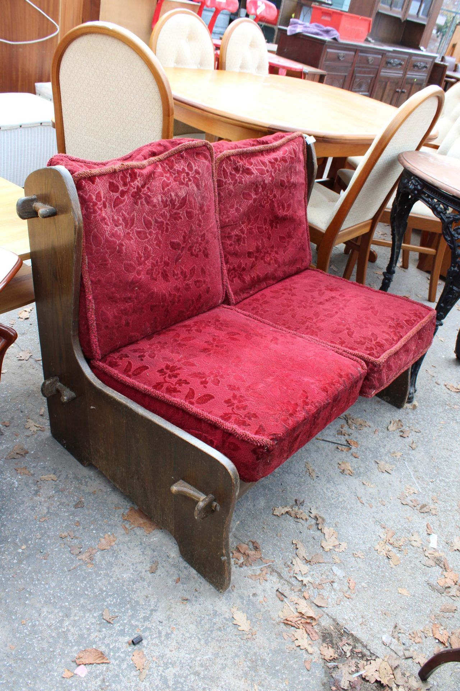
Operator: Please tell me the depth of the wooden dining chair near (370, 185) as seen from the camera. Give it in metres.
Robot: 2.55m
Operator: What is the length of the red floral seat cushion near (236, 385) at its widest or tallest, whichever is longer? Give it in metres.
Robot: 0.63m
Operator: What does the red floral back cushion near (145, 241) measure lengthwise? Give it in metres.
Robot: 0.51m
